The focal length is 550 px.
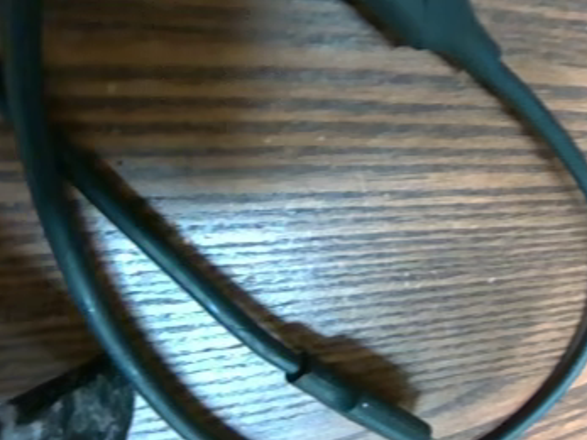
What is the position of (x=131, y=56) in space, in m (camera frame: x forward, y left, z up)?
(0.080, 0.022, 0.023)

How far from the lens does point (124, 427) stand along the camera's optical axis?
0.344 ft

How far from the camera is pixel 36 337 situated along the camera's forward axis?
0.320 ft

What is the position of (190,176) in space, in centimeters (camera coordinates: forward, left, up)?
(9.0, 1.6, 0.7)

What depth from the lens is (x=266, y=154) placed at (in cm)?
9.0

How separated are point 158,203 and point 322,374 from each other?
0.158ft

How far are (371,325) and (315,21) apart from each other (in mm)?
60

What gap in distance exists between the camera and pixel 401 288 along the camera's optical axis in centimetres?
10.9

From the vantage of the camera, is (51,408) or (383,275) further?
(383,275)

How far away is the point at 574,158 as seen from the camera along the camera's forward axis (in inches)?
3.98

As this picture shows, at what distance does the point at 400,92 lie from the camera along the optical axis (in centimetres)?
9.0

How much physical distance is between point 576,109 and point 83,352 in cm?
9.9

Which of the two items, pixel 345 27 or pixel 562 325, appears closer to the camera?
pixel 345 27

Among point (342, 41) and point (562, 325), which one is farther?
point (562, 325)

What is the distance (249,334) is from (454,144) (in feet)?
0.167

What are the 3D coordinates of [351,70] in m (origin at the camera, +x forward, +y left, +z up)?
(0.086, -0.009, 0.024)

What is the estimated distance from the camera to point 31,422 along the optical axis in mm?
80

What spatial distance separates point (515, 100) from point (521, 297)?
47 millimetres

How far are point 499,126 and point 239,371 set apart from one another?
6.8cm

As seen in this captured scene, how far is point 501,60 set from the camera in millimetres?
90

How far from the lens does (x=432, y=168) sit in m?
0.098
